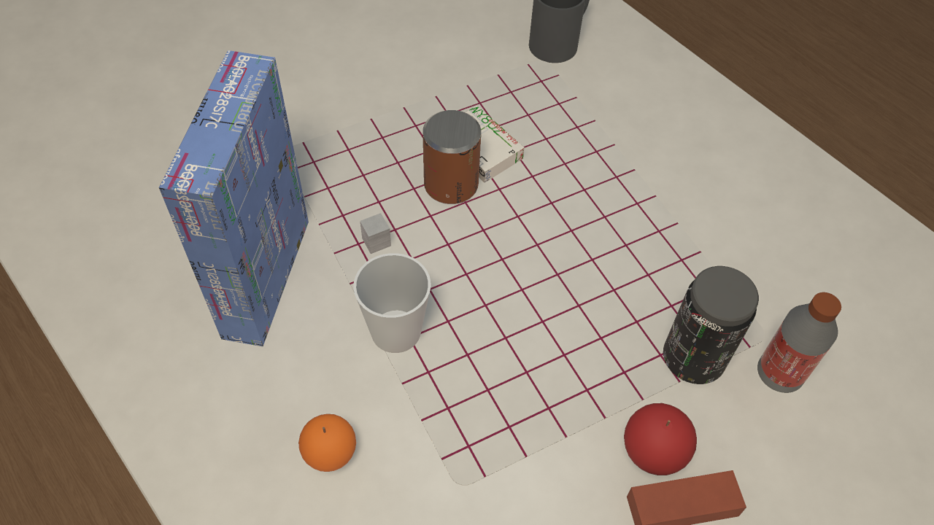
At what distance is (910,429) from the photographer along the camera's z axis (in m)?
1.017

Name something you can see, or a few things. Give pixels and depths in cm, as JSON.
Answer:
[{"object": "cup", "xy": [393, 295], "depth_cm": 106.3}, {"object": "block", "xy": [687, 500], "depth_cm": 93.2}]

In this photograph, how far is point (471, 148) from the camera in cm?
110.2

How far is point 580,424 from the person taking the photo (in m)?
1.008

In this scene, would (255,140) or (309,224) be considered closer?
(255,140)

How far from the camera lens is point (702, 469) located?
98.3 centimetres

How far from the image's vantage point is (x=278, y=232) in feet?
3.414

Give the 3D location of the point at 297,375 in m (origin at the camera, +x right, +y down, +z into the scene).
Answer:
(-0.199, 0.133, 1.036)

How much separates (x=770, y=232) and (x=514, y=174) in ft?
1.151

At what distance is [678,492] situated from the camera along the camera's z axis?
36.89 inches

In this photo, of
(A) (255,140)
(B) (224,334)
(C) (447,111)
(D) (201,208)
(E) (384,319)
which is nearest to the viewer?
(D) (201,208)

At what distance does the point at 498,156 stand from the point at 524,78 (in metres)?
0.185

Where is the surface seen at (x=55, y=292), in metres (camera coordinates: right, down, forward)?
(-0.508, 0.037, 1.093)

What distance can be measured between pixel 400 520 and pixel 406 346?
0.671 feet

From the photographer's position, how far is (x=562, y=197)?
1.197 meters

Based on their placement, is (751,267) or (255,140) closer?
(255,140)

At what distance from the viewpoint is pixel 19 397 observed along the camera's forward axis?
202.9 cm

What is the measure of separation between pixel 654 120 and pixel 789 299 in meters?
0.333
